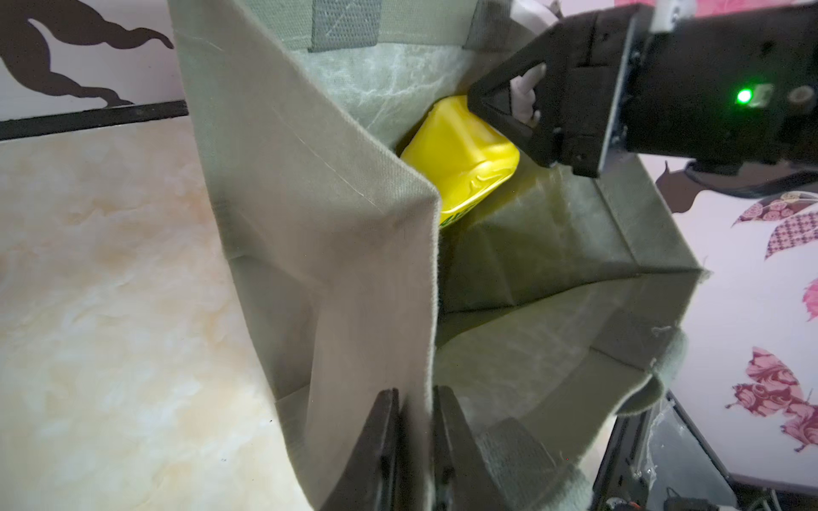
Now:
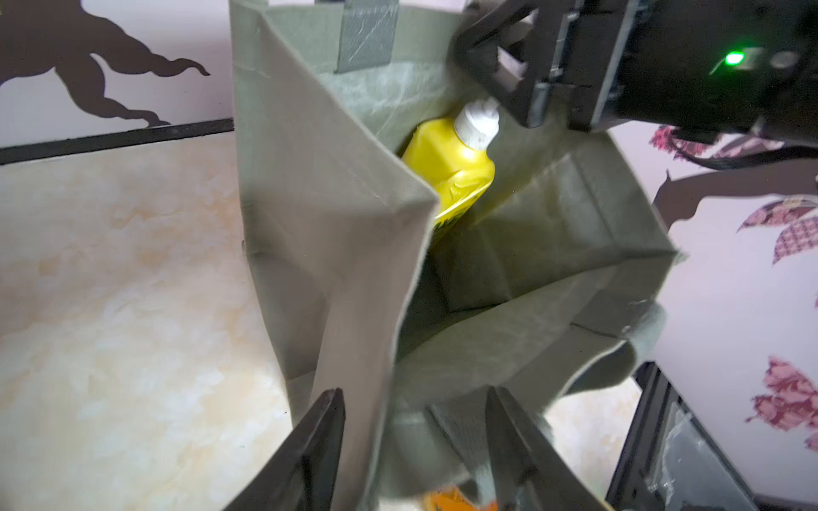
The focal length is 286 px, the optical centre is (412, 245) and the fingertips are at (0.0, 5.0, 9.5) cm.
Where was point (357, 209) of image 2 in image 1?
[340, 210]
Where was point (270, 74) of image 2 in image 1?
[223, 46]
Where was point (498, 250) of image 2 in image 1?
[499, 252]
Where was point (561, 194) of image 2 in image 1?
[570, 201]
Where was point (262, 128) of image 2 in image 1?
[222, 115]
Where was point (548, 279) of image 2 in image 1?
[556, 288]
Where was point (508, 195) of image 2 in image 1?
[510, 197]
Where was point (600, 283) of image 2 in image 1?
[617, 300]
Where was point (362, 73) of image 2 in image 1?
[344, 54]
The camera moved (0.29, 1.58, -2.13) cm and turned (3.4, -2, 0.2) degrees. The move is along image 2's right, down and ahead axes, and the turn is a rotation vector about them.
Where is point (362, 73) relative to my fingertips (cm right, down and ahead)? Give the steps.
In image 1: (344, 54)
Lens distortion: small
Corrected for the turn = (344, 54) rotated by (-3.4, 2, -0.2) degrees = (356, 79)
Shift in x = 356 - 362 = -6 px, too small to triangulate
Depth by eye ~ 17.5 cm
Right of the camera ~ -3.0 cm
Down from the camera ~ -9.9 cm
From the fingertips = (right, down, depth) - fingertips = (-3.0, -9.9, 17.5) - (0.0, 5.0, 9.5) = (-3.0, -14.9, 8.0) cm
Between the fingers? no
